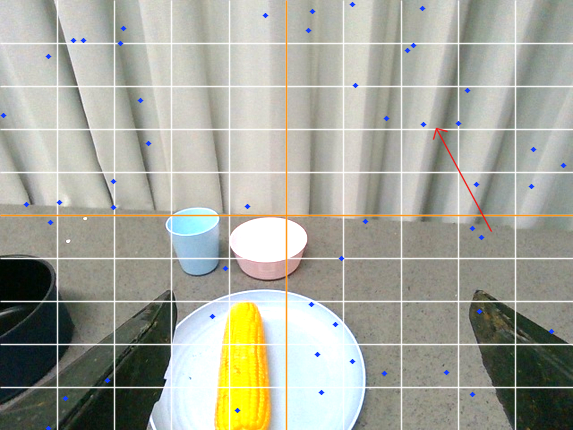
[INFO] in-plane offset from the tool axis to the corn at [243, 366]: Left by 0.050 m, down by 0.228 m
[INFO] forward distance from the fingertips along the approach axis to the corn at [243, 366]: 0.152 m
